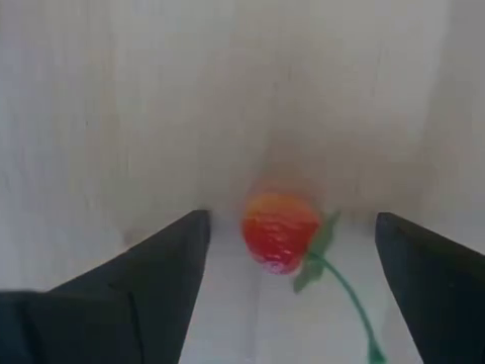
lateral correction for the green stem at (x=355, y=299) ... right
TCP vertical move in camera frame for the green stem at (x=355, y=299) ... down
range to the green stem at (x=355, y=299) ... 12cm
